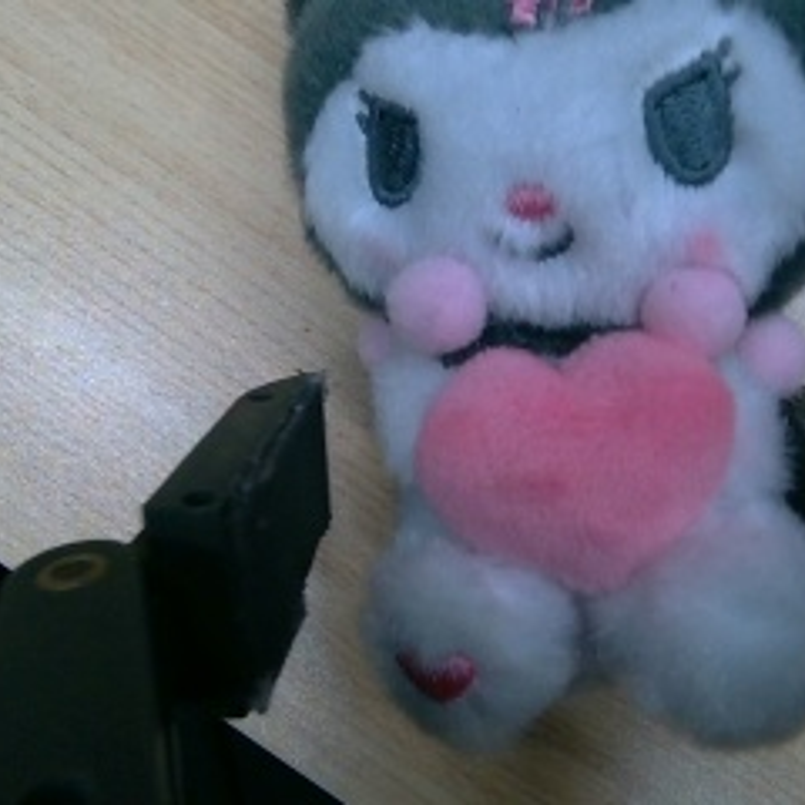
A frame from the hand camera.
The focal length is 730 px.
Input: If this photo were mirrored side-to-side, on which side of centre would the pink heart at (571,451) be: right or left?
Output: left
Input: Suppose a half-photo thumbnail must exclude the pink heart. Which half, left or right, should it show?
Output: left
